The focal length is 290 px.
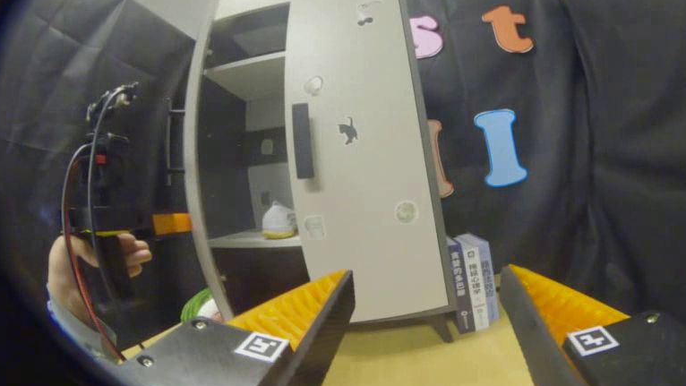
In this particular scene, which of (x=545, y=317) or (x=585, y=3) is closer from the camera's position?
(x=545, y=317)

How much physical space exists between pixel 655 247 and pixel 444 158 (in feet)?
2.907

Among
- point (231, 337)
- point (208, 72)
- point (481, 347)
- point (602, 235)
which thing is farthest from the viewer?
point (602, 235)

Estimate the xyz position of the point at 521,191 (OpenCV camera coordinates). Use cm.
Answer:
(63.8, 1.0, 89.3)

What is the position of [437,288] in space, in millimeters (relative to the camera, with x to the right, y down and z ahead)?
(175, 224, 528)

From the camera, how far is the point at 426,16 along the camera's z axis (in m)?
0.968

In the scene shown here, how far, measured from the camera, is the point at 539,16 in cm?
81.7

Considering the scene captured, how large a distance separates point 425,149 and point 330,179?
0.624 feet

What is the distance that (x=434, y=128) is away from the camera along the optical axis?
0.967m

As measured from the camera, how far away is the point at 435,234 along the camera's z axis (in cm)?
52.2

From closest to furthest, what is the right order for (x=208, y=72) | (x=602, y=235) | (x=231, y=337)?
(x=231, y=337)
(x=208, y=72)
(x=602, y=235)

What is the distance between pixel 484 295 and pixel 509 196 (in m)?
0.506

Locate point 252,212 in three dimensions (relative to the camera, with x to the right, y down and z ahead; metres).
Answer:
(-0.288, 0.076, 0.883)

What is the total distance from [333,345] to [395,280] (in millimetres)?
445

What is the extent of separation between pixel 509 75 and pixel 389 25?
665 millimetres

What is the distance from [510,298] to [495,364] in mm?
517

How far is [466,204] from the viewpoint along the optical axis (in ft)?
3.123

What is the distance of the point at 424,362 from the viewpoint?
525mm

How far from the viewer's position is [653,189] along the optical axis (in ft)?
1.713

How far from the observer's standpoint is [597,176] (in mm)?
798

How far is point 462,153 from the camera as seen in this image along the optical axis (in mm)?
947

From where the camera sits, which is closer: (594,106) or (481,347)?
(481,347)

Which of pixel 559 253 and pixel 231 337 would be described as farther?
pixel 559 253
